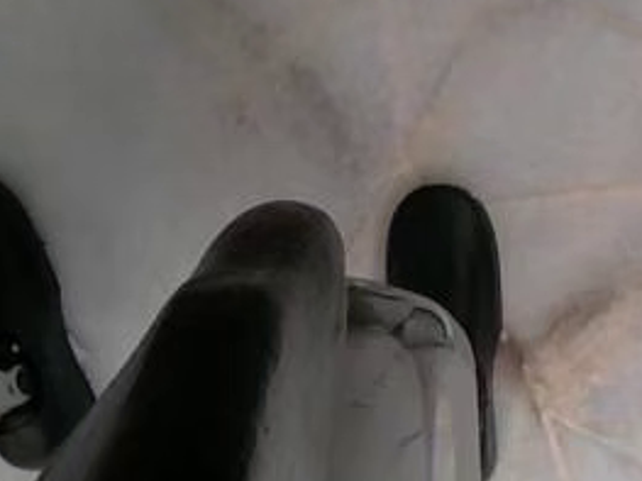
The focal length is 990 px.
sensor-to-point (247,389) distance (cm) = 7.1
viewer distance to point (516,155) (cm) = 62.6
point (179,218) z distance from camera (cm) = 66.7
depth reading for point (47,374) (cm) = 65.2
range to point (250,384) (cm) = 7.1
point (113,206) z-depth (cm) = 67.4
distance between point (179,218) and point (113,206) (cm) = 4.5
